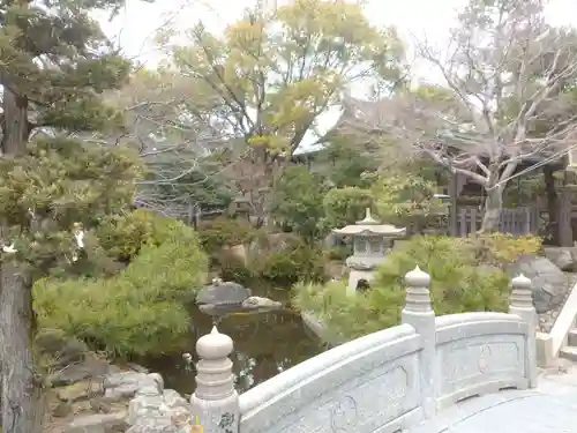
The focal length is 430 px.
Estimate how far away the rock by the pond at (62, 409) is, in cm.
489.8
